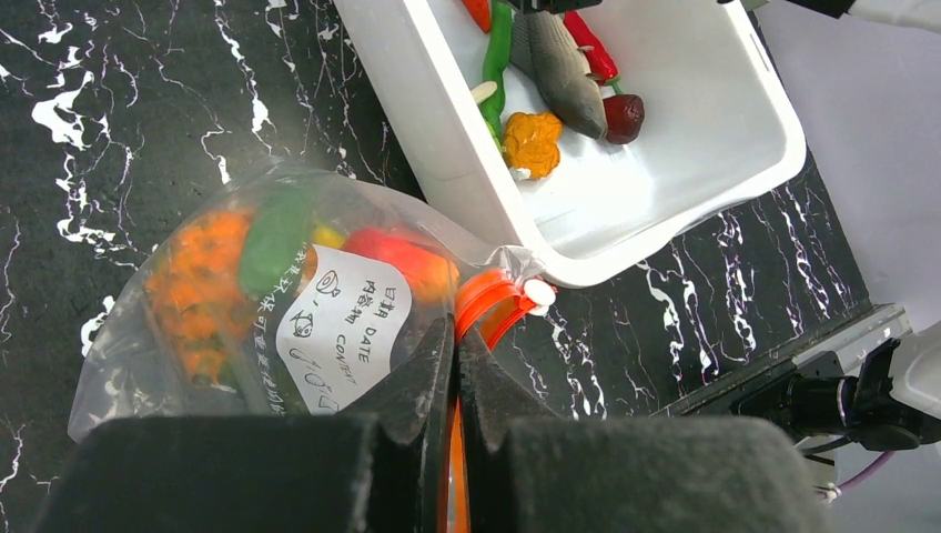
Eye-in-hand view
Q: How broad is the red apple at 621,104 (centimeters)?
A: ~3.7 centimeters
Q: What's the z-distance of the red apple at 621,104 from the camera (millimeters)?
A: ~476 millimeters
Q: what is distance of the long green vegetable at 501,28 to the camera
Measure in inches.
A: ~18.3 inches
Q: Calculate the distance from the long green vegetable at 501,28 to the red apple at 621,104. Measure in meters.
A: ~0.141 meters
